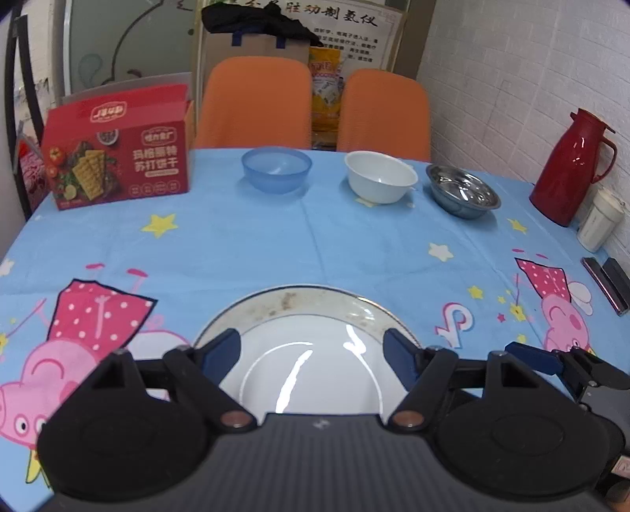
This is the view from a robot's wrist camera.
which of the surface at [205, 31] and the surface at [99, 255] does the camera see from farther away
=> The farther one is the surface at [205, 31].
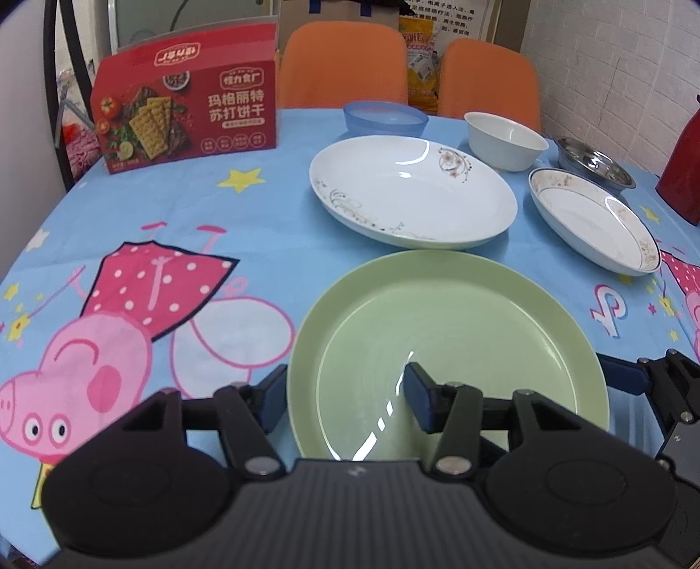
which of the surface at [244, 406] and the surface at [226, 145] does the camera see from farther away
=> The farther one is the surface at [226, 145].
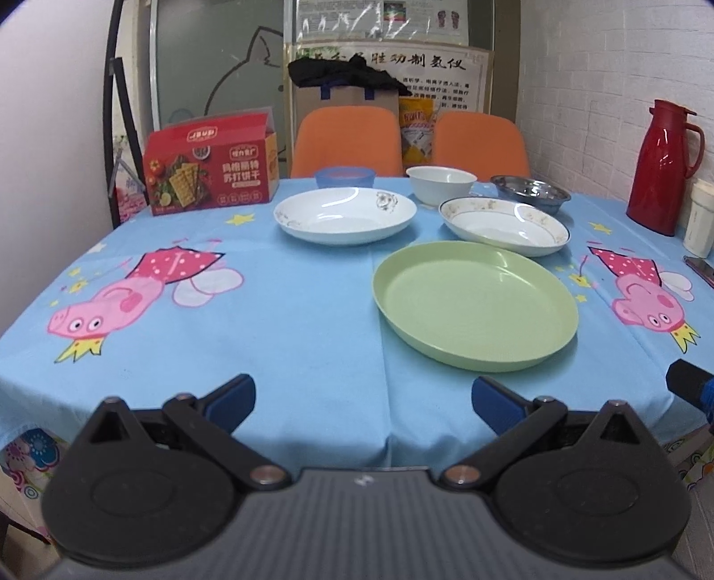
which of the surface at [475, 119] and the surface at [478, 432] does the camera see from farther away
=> The farther one is the surface at [475, 119].
